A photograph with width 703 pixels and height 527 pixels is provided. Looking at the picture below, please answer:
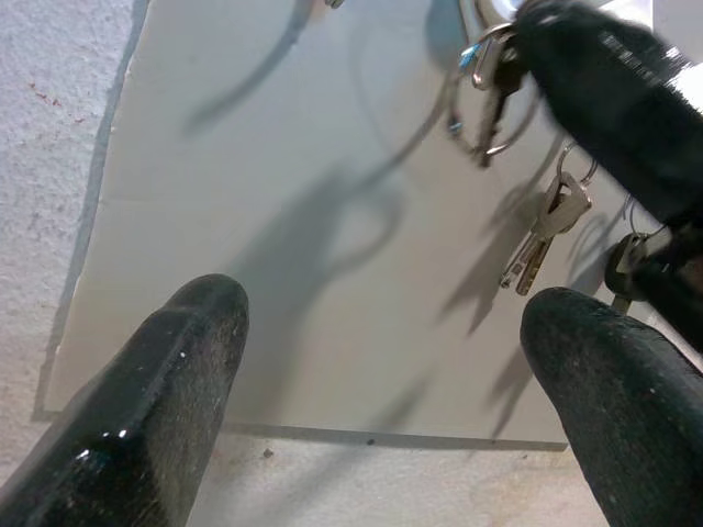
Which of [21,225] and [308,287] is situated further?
[308,287]

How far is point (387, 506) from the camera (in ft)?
0.825

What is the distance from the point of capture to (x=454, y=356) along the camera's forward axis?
22.6 centimetres

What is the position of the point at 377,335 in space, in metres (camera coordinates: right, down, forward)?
(0.010, 0.032, 0.202)

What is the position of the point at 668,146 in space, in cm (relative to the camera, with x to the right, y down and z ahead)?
(7.4, -2.8, 10.4)

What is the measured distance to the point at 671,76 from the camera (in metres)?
0.102

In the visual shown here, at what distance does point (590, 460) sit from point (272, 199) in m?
0.123

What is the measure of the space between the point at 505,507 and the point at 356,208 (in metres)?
0.245

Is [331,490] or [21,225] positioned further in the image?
[331,490]

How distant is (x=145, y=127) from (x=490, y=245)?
15.0cm

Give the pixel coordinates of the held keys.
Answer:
(483,100)

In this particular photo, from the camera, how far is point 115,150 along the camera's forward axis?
0.452 feet

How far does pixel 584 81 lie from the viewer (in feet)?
0.357

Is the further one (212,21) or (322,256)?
(322,256)

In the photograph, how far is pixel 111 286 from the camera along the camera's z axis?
151mm

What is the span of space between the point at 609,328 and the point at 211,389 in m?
0.070

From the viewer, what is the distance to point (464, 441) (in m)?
0.256

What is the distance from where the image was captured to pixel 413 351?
0.702 ft
